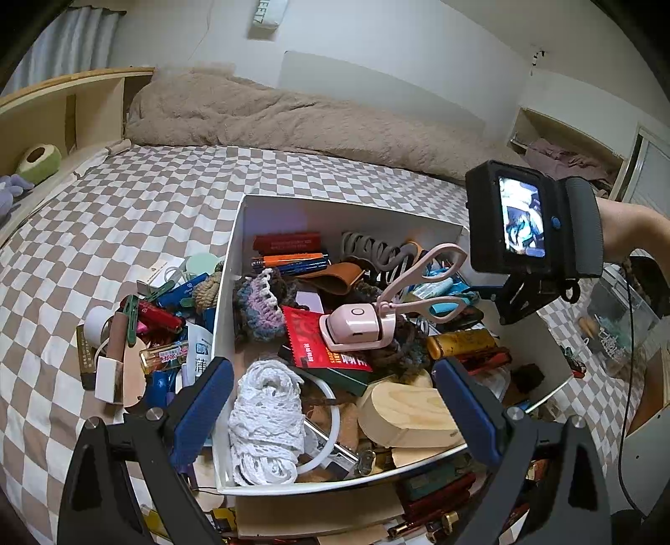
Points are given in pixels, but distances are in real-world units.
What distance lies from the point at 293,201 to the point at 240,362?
0.567 ft

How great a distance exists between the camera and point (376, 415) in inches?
5.63

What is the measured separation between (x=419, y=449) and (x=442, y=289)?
16.7 cm

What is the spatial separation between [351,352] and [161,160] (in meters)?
0.72

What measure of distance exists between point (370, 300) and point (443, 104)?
1360 millimetres

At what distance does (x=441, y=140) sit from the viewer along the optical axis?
2.855 ft

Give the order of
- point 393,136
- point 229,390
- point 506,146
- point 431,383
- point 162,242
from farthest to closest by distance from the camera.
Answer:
point 506,146
point 393,136
point 162,242
point 431,383
point 229,390

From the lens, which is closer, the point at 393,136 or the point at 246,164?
the point at 246,164

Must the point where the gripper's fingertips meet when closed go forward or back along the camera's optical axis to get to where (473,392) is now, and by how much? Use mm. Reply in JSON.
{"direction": "back", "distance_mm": 51}

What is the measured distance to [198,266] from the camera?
305 millimetres

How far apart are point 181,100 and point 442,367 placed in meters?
0.99

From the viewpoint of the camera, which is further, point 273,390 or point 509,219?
point 273,390

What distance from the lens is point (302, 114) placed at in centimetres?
77.4

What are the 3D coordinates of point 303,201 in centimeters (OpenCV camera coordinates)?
(-3.2, -9.3, 26.8)

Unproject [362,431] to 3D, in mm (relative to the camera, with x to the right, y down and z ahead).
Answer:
(21, 100, 158)

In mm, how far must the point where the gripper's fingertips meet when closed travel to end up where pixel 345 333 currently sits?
52

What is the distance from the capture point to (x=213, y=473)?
140 mm

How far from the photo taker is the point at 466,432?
0.246ft

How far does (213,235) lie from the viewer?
0.37 m

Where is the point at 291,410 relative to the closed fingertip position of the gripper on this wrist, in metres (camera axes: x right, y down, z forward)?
(-0.024, 0.038, 0.008)

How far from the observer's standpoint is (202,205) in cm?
42.3

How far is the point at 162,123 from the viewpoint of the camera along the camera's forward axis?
0.58m

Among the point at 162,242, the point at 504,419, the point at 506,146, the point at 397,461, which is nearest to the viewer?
the point at 504,419

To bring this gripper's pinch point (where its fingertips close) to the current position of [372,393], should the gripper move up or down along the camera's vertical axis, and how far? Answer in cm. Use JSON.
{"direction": "down", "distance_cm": 3.4}

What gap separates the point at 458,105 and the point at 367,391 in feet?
4.92

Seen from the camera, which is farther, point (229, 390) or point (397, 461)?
point (397, 461)

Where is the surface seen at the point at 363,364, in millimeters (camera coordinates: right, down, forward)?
(23, 59, 188)
